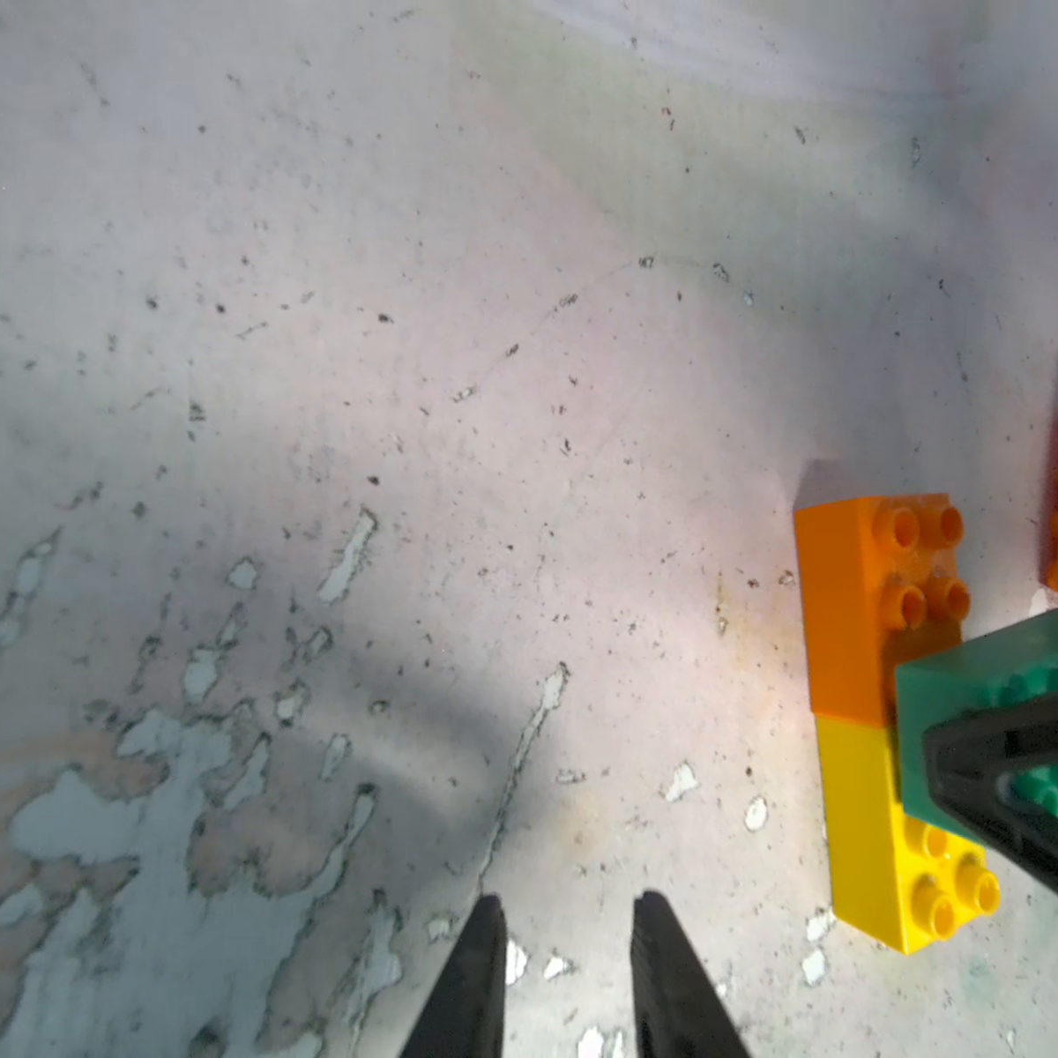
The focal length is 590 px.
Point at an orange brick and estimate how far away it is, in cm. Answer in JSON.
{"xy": [885, 600], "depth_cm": 12.9}
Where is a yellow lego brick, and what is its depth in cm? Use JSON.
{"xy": [915, 883], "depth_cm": 13.2}
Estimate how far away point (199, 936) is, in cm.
9.2
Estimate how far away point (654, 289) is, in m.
0.132
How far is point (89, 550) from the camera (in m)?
0.088
